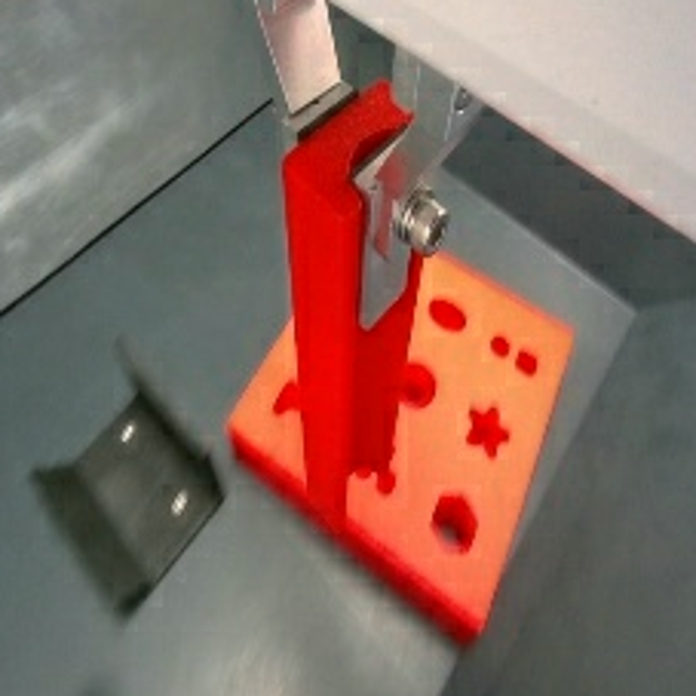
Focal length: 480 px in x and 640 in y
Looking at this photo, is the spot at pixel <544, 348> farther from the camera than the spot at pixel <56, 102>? No
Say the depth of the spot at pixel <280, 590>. Around 0.387 m
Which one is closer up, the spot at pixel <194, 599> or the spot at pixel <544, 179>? The spot at pixel <194, 599>
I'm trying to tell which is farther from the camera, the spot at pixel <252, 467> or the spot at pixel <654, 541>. The spot at pixel <252, 467>
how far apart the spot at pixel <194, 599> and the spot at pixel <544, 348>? Around 0.347 m
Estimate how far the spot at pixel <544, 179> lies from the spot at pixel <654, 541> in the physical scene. Around 0.323 m
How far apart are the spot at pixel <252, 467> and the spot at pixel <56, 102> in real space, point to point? Around 0.382 m
